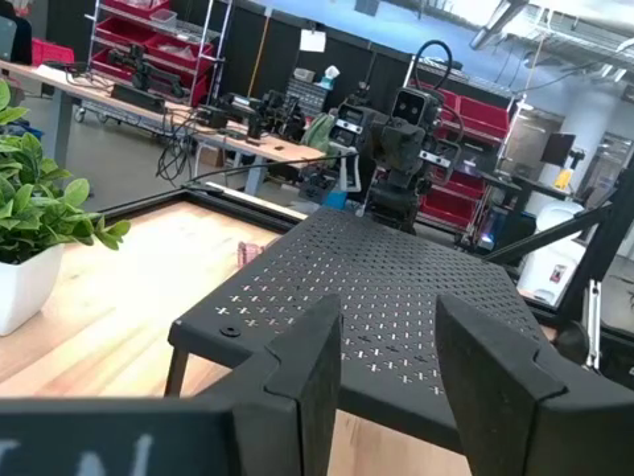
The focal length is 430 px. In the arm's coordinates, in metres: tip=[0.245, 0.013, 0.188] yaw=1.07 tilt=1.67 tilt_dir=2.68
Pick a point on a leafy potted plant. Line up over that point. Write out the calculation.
Leafy potted plant: at (3, 217)
Where the gripper would land: below the image
Error right in the image ≈ -0.229 m
Error up in the image ≈ 0.175 m
Image right, in the arm's axes = (cos(yaw), sin(yaw)) = (cos(1.07), sin(1.07)) = (0.480, 0.877)
Image up, in the arm's axes = (-sin(yaw), cos(yaw)) = (-0.877, 0.480)
Move = error right × image right + error up × image up = -0.229 × (0.480, 0.877) + 0.175 × (-0.877, 0.480) = (-0.263, -0.117) m
New position = tip + move = (0.245, 0.013) + (-0.263, -0.117) = (-0.018, -0.104) m
Length of the move = √((-0.263)² + (-0.117)²) = 0.288 m
Lined up already (within 0.02 m)? 0.288 ≥ 0.02, so no
